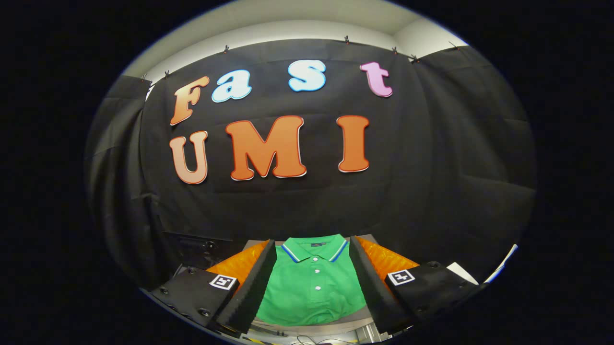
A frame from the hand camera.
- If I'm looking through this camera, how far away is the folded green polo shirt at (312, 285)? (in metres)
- Roughly 0.223 metres from the viewpoint.
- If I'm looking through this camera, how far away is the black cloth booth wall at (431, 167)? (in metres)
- Roughly 0.777 metres from the viewpoint.
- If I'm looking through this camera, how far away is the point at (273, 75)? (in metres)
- Roughly 0.632 metres from the viewpoint.
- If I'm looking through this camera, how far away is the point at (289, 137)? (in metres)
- Roughly 0.692 metres from the viewpoint.
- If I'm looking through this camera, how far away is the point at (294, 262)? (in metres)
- Roughly 0.291 metres from the viewpoint.
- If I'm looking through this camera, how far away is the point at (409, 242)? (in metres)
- Roughly 0.889 metres from the viewpoint.
